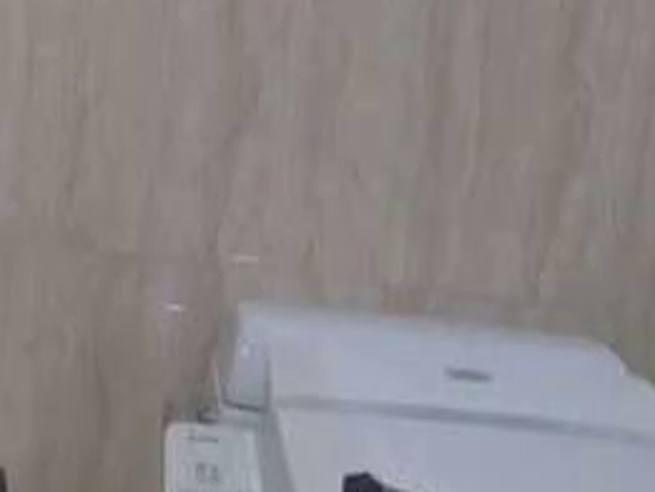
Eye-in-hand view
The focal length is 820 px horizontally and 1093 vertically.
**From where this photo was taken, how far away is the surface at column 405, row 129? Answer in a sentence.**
Seen from the camera, the surface at column 405, row 129 lies at a depth of 1047 mm.

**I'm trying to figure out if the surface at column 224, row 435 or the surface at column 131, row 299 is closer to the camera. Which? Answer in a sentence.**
Of the surface at column 131, row 299 and the surface at column 224, row 435, the one nearer the lens is the surface at column 224, row 435.

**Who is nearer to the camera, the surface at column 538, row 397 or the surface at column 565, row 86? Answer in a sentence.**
Comparing the surface at column 538, row 397 and the surface at column 565, row 86, the smaller distance from the camera belongs to the surface at column 538, row 397.

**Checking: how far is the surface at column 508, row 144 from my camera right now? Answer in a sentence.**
The range from the camera to the surface at column 508, row 144 is 1081 mm.

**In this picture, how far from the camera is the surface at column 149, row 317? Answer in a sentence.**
The camera is separated from the surface at column 149, row 317 by 1004 mm.

